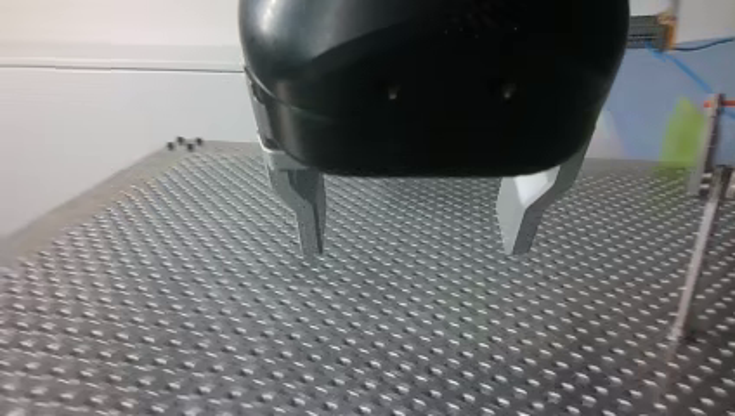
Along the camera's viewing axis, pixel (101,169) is one hundred forty-two centimetres out.
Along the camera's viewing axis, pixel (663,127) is seventy-six centimetres out.
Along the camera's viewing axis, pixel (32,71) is one hundred thirty-two centimetres out.
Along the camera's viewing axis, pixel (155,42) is one hundred forty-nine centimetres out.
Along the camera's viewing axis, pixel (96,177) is one hundred forty-three centimetres out.
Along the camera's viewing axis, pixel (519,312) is forty centimetres out.
